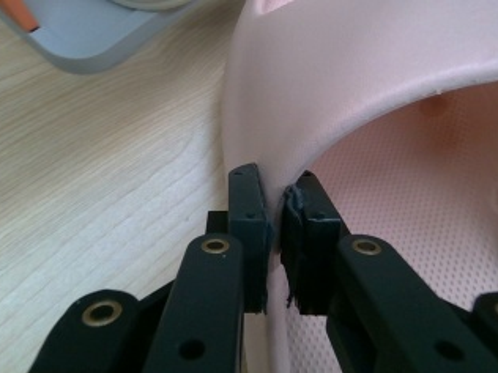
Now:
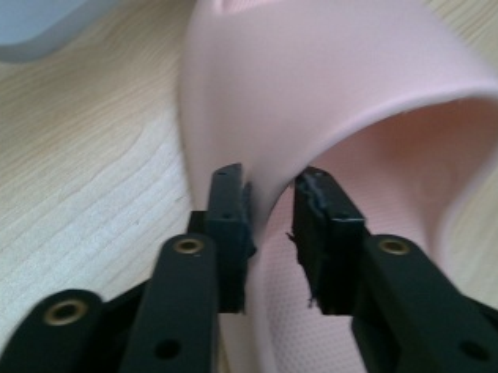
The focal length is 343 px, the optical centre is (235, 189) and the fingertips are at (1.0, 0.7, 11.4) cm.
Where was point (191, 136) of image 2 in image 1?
[228, 139]
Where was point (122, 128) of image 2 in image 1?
[174, 134]
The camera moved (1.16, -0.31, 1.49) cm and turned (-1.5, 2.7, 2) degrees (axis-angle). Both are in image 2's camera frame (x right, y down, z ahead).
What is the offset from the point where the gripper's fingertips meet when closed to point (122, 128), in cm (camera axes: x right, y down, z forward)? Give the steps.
Match in image 1: (174, 134)
Lens distortion: small
Corrected for the turn = (174, 134) rotated by (1.5, -2.7, -2) degrees = (155, 127)
Disparity in x = 155 - 122 = 33 px
Pixels from centre = 155 - 235 = -80 px
Depth = (focal length × move right - pixels from centre × move ahead) / disparity = (343 × 1.16 - (-80) × 1.49) / 33 = (397.88 - (-119.2)) / 33 = 517.08 / 33 = 15.7 cm
Right of the camera = (x - centre x) × depth / focal length = (122 - 235) × 15.7 / 343 = -5.2 cm
Down from the camera = (y - centre y) × depth / focal length = (128 - 189) × 15.7 / 343 = -2.8 cm
Offset = (right, down, depth) - fingertips = (-5.2, -2.8, 15.7) - (1.0, 0.7, 11.4) = (-6.2, -3.5, 4.3) cm
Is that point where the fingertips would close? no
